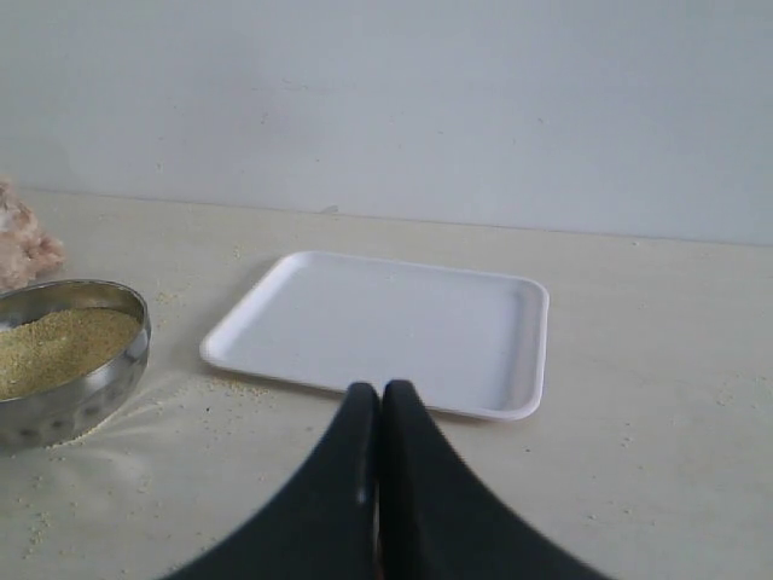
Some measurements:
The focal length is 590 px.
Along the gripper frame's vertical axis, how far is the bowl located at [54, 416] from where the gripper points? It's 136 mm down in the gripper's frame.
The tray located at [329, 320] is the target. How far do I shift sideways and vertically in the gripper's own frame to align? Move the gripper 43 mm left and 156 mm down.
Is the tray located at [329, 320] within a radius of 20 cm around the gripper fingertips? No
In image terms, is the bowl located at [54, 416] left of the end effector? Yes
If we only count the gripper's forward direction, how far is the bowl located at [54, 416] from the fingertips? Still 203 mm.
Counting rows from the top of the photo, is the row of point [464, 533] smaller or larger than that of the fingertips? The row number is larger for point [464, 533].
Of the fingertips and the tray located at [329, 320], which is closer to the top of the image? The tray located at [329, 320] is nearer the top of the image than the fingertips.
